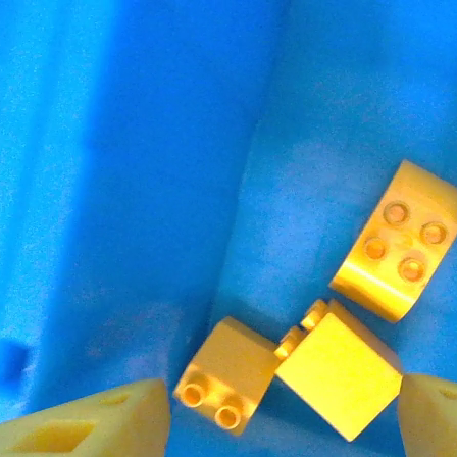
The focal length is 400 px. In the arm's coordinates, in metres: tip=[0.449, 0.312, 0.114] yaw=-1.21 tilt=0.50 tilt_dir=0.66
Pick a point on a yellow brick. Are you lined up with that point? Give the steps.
Yellow brick: at (419, 214)
Going straight down, the gripper lands at: (306, 345)
Error right in the picture: about 0.043 m
Error up in the picture: about 0.048 m
Picture right, in the arm's axes = (cos(yaw), sin(yaw)) = (cos(-1.21), sin(-1.21)) = (0.353, -0.936)
Picture up, in the arm's axes = (-sin(yaw), cos(yaw)) = (0.936, 0.353)
Move = error right * picture right + error up * picture up = 0.043 * (0.353, -0.936) + 0.048 * (0.936, 0.353) = (0.060, -0.023) m
Target = tip + move = (0.449, 0.312) + (0.060, -0.023) = (0.509, 0.289) m
Length of the move = sqrt(0.060^2 + (-0.023)^2) = 0.064 m
Lined up (within 0.02 m)? 0.064 >= 0.02, so no
